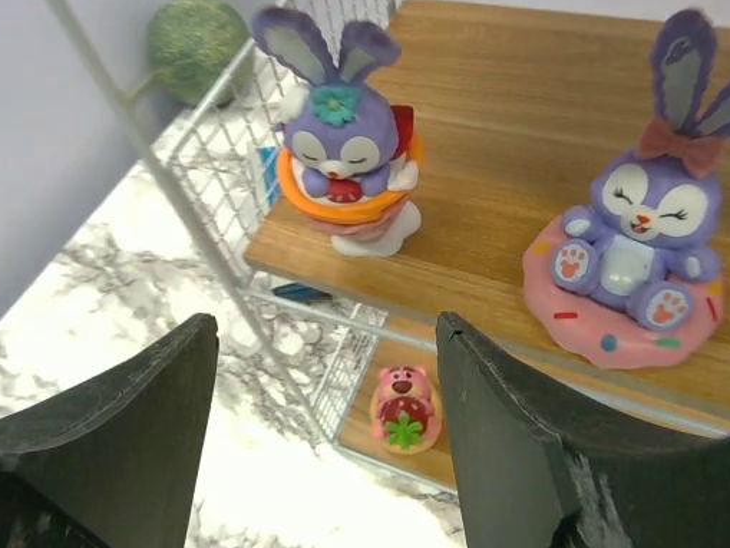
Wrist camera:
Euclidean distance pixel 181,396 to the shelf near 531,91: 21.4cm
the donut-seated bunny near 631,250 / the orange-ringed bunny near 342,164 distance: 9.2cm
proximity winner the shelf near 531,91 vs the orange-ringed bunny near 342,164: the orange-ringed bunny
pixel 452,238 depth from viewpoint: 22.2cm
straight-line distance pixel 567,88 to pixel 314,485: 32.5cm
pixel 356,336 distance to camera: 48.6cm
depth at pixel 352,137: 17.1cm
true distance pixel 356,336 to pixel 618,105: 29.7cm
